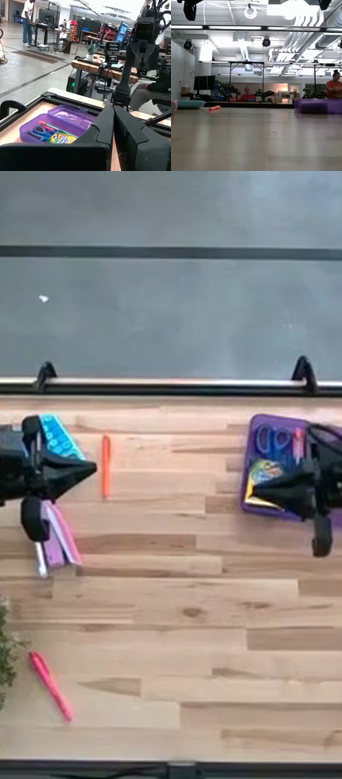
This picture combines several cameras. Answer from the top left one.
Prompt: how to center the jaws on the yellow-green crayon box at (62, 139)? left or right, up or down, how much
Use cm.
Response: Lining the jaws up with the yellow-green crayon box at (62, 139) requires a translation of 14.0 cm to the left and 27.4 cm down.

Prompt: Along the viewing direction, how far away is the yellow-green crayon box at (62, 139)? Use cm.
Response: The yellow-green crayon box at (62, 139) sits 49.7 cm from the camera.

